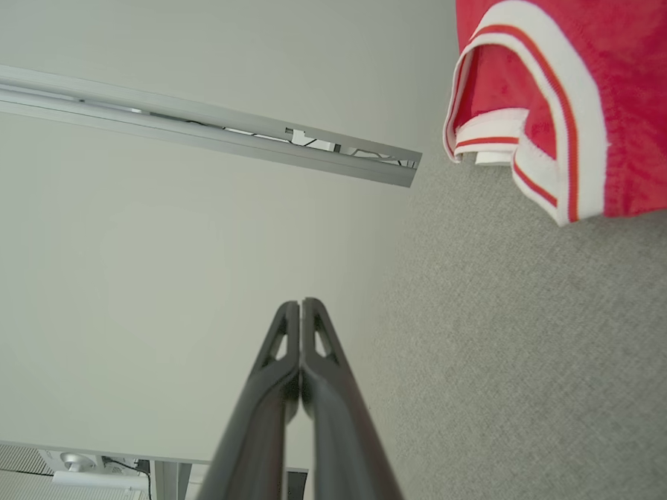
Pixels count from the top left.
### How far away does pixel (x=503, y=382) sit from the point where this was shot, in m? Leave out the unit.
0.207

### How far away does pixel (x=641, y=41) sit from the point where this was shot, in m? Leave out the unit.
0.117

### How far away does pixel (x=110, y=270) sit from the point where this was shot, in m? Leave out the unit.
0.629

### How far away does pixel (x=565, y=53) sit from the point where this was shot, in m? Leave out the unit.
0.140

### How far away does pixel (x=389, y=367) sit from the point where this was shot, in m? Leave out the unit.
0.367

### How far away does pixel (x=627, y=447) sit from the point where this was shot, in m? Leave out the unit.
0.141

### How far away from the viewer does pixel (x=40, y=32) sit, in m? Leave out the unit.
0.453

### How far do you reckon pixel (x=565, y=53) is from pixel (x=503, y=382), in m? Leave out the unit.
0.159

